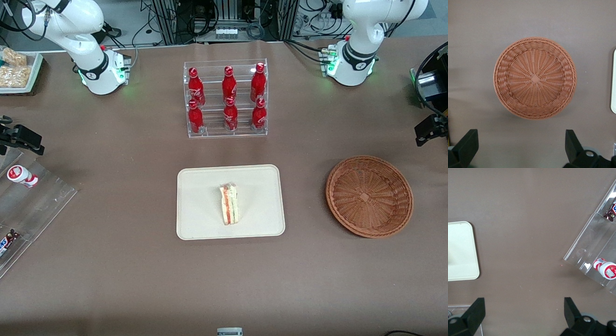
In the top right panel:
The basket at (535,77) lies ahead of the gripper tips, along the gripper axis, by 0.411 metres.
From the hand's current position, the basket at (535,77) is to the right.
